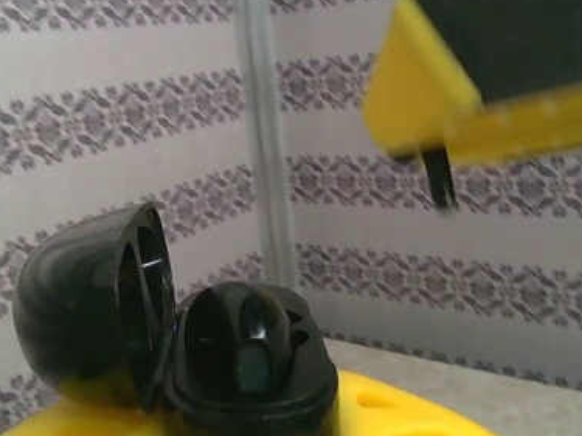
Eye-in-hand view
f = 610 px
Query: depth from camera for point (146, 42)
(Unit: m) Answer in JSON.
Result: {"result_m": 0.709}
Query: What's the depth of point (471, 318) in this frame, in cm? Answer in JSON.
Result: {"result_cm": 80.0}
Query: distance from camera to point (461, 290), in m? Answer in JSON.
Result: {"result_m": 0.796}
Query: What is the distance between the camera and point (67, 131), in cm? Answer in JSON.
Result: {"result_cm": 62.7}
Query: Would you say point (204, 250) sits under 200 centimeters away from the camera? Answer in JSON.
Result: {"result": true}
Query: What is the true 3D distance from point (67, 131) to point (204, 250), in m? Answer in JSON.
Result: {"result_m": 0.262}
